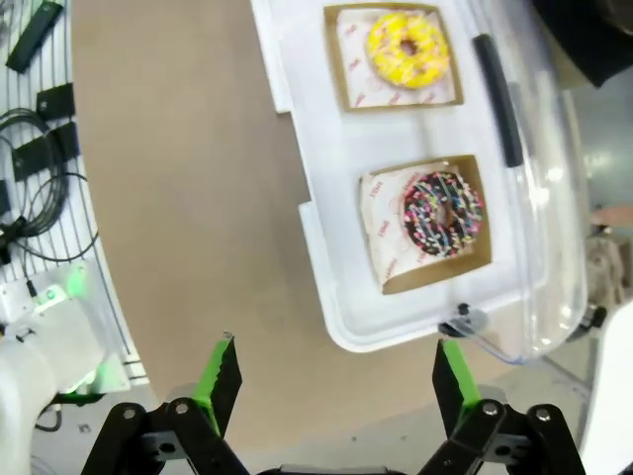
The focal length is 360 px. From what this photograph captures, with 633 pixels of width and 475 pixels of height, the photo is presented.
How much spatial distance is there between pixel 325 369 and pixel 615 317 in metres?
0.549

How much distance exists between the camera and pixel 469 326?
363 millimetres

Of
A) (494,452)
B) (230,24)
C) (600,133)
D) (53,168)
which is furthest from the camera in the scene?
(600,133)

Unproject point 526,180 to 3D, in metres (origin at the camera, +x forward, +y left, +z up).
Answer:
(0.208, -0.139, 0.044)

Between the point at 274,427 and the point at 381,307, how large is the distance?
211mm

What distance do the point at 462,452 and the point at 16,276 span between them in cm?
72.1

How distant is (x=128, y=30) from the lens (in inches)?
13.35

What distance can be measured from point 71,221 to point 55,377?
0.260 meters

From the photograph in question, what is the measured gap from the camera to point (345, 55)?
0.366 m

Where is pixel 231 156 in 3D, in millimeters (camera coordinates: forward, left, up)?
(376, 93, 98)

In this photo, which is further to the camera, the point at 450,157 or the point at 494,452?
the point at 450,157

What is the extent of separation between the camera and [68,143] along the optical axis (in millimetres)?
472

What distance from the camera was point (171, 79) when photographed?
0.356 m

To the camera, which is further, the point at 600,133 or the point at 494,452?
the point at 600,133

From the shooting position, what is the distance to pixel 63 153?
0.471 meters

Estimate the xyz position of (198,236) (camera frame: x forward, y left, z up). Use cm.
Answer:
(38.4, 13.2, 1.2)

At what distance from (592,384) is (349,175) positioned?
63.2 cm

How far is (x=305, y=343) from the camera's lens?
0.414m

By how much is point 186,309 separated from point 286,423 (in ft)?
0.640

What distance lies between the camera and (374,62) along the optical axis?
355 millimetres

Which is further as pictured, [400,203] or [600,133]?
[600,133]

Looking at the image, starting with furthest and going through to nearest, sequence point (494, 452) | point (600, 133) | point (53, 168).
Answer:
point (600, 133) > point (53, 168) > point (494, 452)

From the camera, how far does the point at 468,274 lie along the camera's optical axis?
0.417m
